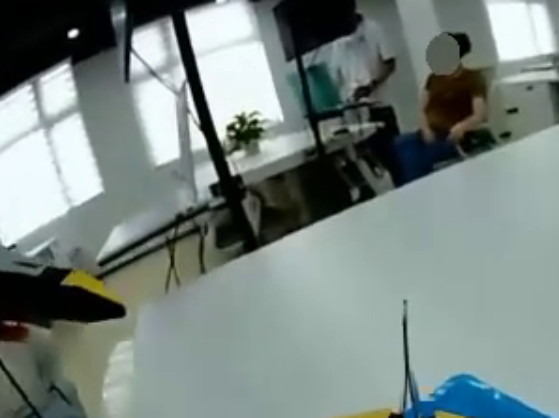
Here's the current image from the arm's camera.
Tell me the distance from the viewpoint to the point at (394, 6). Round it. The camera is 425 cm from the point at (394, 6).
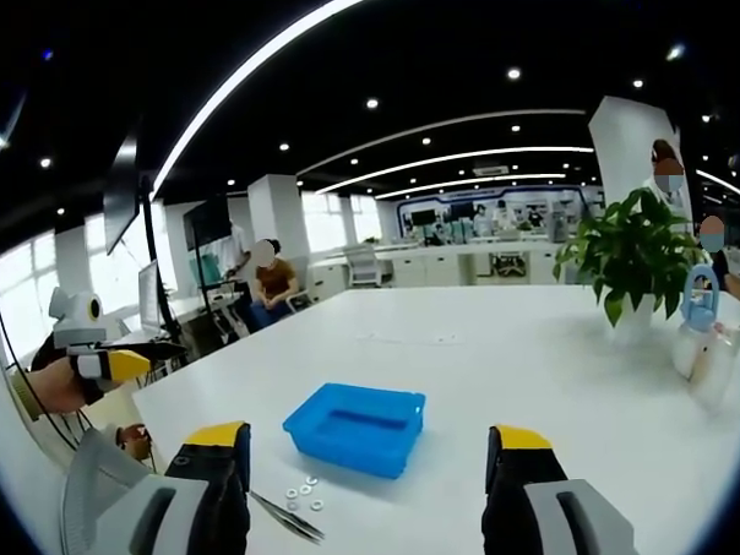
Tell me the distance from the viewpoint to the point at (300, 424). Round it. The camera is 31 cm from the point at (300, 424).
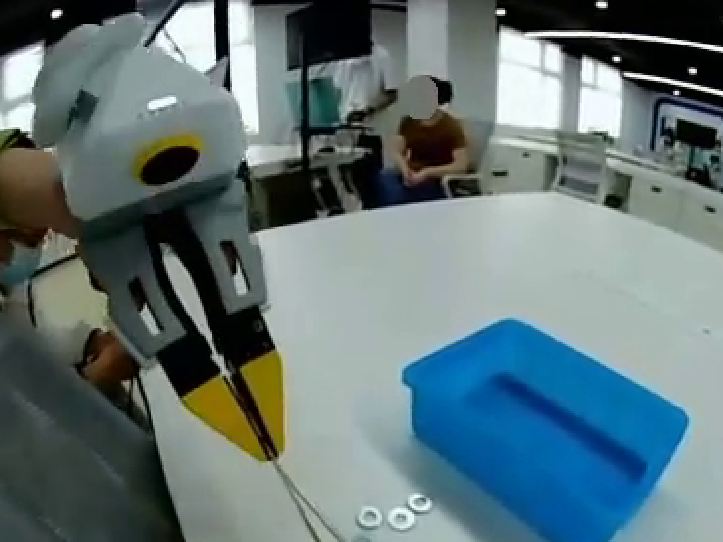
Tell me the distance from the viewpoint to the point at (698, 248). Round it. The camera is 76 cm from the point at (698, 248).
